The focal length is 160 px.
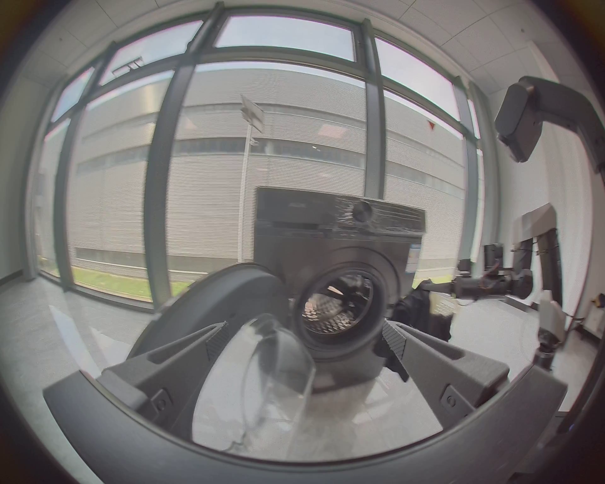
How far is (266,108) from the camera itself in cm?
91.8

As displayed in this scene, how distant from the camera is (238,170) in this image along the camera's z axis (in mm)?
969

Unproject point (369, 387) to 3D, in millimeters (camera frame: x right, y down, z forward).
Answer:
(334, 714, 606)

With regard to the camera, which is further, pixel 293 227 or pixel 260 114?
pixel 260 114

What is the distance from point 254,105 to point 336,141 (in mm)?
626

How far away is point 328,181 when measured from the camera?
1065mm

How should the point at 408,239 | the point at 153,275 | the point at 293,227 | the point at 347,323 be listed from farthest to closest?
the point at 153,275 → the point at 347,323 → the point at 408,239 → the point at 293,227

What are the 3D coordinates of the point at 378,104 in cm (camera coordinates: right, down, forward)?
(60.4, -108.3, 97.2)

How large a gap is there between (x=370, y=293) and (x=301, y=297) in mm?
293

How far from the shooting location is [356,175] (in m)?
1.084

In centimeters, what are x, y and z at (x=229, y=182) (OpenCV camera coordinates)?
(-46.8, -38.5, 97.5)

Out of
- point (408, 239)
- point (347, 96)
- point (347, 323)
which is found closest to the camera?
point (408, 239)

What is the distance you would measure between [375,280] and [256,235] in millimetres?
408

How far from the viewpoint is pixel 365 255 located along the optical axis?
1.605 feet

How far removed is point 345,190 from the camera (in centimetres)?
109.4

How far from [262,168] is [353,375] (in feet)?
4.083

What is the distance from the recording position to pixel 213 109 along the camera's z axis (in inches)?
33.82

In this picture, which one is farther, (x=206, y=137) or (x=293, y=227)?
(x=206, y=137)

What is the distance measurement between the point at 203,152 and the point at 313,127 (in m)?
0.759

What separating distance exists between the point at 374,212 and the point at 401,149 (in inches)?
41.72

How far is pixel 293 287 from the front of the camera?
47.0 centimetres

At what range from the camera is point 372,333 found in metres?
0.569

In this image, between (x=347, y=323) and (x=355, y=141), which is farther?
(x=355, y=141)
